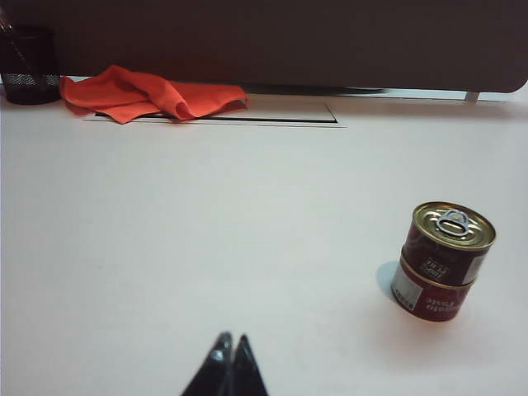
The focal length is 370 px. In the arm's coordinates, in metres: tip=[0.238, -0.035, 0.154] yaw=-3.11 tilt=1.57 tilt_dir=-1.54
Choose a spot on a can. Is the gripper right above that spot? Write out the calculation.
Can: pixel (450, 238)
Going straight down, the gripper lands: below the image
Error right in the image ≈ 0.130 m
Error up in the image ≈ 0.140 m
Image right, in the arm's axes = (cos(yaw), sin(yaw)) = (cos(-3.11), sin(-3.11)) = (-1.000, -0.032)
Image up, in the arm's axes = (-sin(yaw), cos(yaw)) = (0.032, -1.000)
Move = error right × image right + error up × image up = 0.130 × (-1.000, -0.032) + 0.140 × (0.032, -1.000) = (-0.126, -0.144) m
Goal = tip + move = (0.238, -0.035) + (-0.126, -0.144) = (0.112, -0.179) m
Distance to move = √((-0.126)² + (-0.144)²) = 0.191 m
Lined up (within 0.02 m)? 0.191 ≥ 0.02, so no
